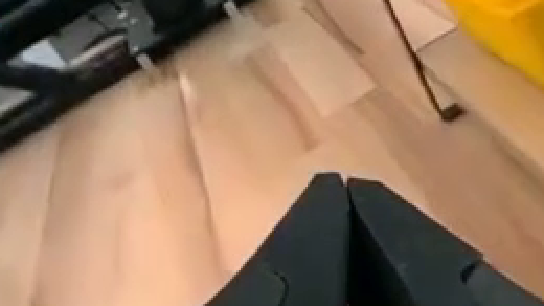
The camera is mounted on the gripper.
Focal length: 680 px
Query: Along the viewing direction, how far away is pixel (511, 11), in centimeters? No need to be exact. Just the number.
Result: 24
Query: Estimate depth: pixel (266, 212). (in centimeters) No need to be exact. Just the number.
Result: 41
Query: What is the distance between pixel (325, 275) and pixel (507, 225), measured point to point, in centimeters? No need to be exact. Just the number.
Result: 25
